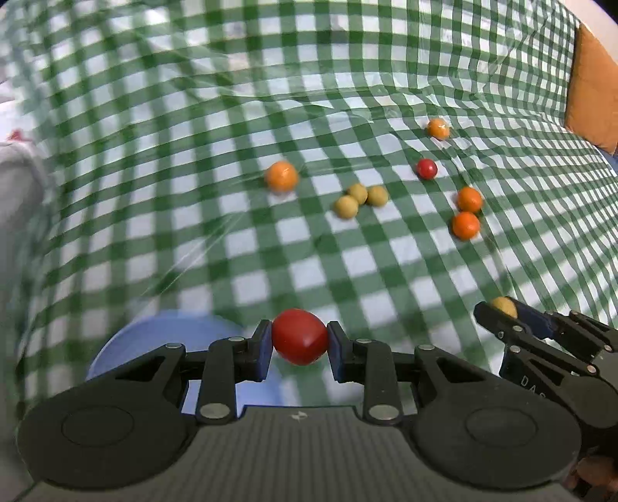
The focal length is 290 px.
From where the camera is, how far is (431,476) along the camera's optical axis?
0.121 ft

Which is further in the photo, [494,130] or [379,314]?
[494,130]

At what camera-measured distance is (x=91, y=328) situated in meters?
0.239

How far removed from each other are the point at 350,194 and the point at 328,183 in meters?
0.037

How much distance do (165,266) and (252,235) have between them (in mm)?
104

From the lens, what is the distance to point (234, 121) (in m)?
0.400

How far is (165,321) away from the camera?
0.786 feet

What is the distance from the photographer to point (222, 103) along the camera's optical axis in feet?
1.295

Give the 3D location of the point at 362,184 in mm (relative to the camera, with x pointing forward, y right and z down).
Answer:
(357, 80, -93)

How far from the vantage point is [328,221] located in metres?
0.328

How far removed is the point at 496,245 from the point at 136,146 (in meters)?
0.548

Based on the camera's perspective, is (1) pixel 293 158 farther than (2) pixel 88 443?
Yes

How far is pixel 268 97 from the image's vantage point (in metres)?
0.411

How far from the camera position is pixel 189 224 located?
0.318 metres

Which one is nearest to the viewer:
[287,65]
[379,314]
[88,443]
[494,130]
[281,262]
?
[88,443]

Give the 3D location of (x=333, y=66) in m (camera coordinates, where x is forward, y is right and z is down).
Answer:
(0.422, 0.058, -0.333)

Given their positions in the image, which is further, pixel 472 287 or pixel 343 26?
pixel 343 26

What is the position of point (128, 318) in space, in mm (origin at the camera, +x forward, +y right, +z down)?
(254, -177, 64)

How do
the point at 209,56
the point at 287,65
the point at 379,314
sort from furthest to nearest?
the point at 287,65
the point at 209,56
the point at 379,314

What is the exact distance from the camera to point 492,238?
1.049ft

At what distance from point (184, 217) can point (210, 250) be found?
0.193ft

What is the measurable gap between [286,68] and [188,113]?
17.8 centimetres

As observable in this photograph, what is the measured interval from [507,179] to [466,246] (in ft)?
0.645
